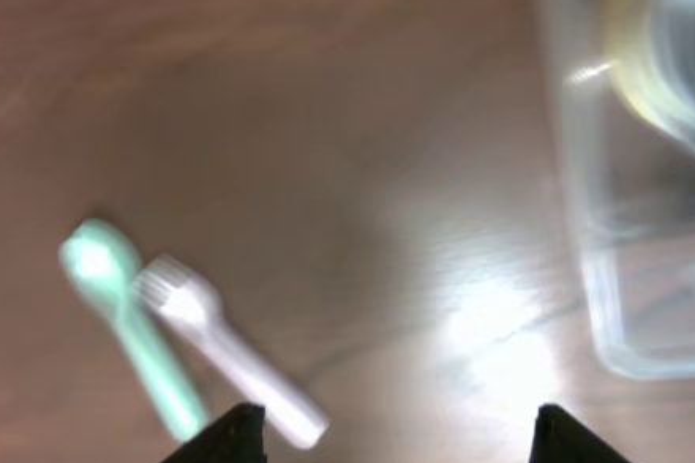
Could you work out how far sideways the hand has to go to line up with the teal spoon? Left by 183mm
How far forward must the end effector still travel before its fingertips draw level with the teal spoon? Approximately 216mm
